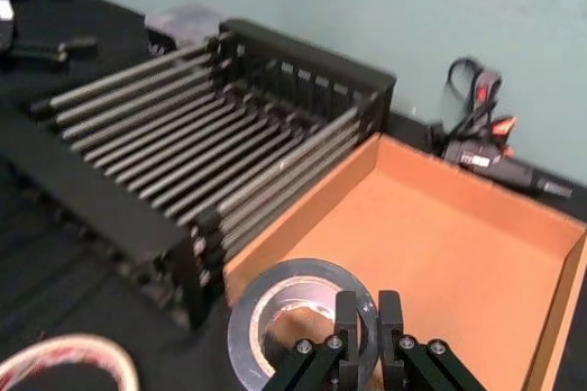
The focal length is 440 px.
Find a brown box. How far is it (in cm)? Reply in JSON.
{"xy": [485, 263], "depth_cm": 35.9}
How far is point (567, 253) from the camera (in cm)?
36.5
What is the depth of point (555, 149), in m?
0.451
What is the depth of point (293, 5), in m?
0.547
